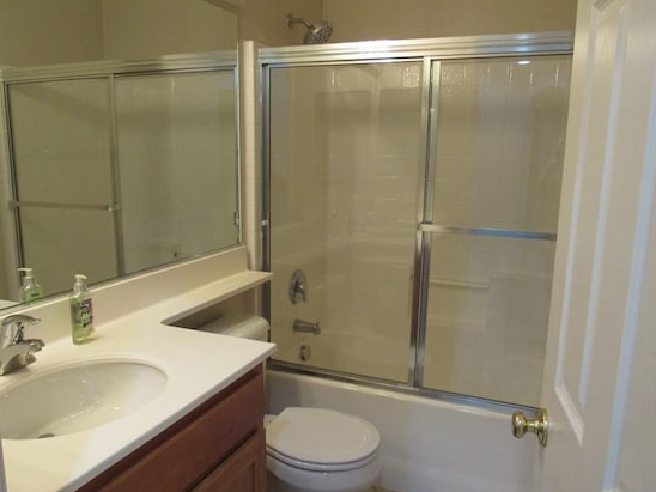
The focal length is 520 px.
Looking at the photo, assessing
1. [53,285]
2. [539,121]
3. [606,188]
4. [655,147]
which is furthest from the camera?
[539,121]

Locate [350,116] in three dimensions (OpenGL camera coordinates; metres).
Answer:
(0.12, 0.72, -2.91)

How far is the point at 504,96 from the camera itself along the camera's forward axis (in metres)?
2.64

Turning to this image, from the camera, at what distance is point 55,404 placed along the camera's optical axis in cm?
128

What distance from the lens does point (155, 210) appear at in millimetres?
2035

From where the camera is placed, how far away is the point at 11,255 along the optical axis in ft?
4.72

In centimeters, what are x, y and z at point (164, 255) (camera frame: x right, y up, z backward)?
(-62, -4, -198)

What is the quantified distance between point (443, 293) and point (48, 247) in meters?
2.02

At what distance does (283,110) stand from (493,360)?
1722mm

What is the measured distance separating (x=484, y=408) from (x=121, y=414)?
1.43 meters

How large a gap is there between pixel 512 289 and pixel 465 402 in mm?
868

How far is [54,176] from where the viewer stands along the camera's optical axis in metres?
1.61

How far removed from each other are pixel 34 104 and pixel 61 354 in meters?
0.72

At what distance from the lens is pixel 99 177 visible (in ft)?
5.84

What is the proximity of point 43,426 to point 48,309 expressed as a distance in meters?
0.33

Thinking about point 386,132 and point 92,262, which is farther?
point 386,132

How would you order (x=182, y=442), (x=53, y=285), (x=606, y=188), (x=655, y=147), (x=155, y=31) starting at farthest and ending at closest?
(x=155, y=31) > (x=53, y=285) > (x=182, y=442) > (x=606, y=188) > (x=655, y=147)

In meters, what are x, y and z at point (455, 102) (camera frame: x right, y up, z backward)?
(0.66, 0.74, -2.71)

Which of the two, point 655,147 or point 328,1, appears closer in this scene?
point 655,147

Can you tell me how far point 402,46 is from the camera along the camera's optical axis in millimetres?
2175

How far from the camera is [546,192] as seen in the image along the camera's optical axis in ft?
8.44

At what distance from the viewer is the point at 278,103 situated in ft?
8.25

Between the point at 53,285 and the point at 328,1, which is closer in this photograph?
the point at 53,285
